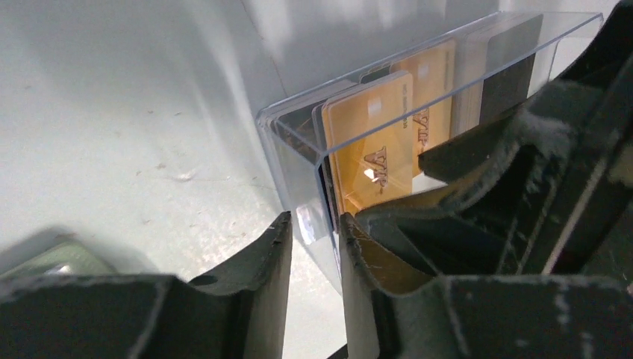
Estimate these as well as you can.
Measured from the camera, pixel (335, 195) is 18.2 cm away.
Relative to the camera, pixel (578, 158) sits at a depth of 6.6 cm.
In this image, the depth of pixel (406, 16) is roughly 18.6 cm.
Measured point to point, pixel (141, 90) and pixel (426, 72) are 15.6 cm apart.
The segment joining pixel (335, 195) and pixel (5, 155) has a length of 14.2 cm.
